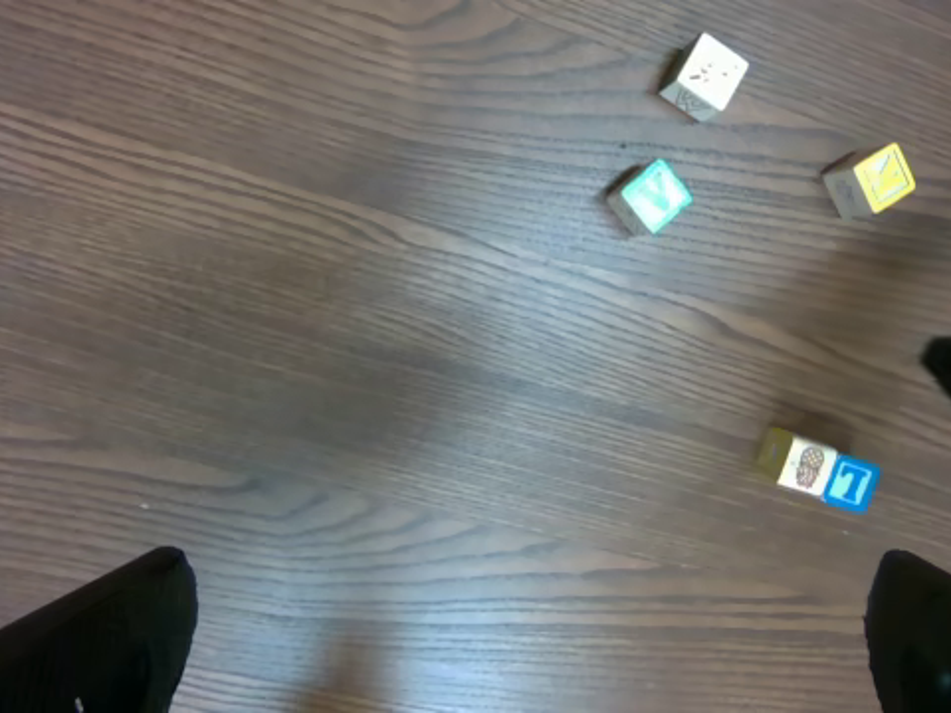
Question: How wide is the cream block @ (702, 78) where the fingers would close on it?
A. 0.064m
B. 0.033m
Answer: B

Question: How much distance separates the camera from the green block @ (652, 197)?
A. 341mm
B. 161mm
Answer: A

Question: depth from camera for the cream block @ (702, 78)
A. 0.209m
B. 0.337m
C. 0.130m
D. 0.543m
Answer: B

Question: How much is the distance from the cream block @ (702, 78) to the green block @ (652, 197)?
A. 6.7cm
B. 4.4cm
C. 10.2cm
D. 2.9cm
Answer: A

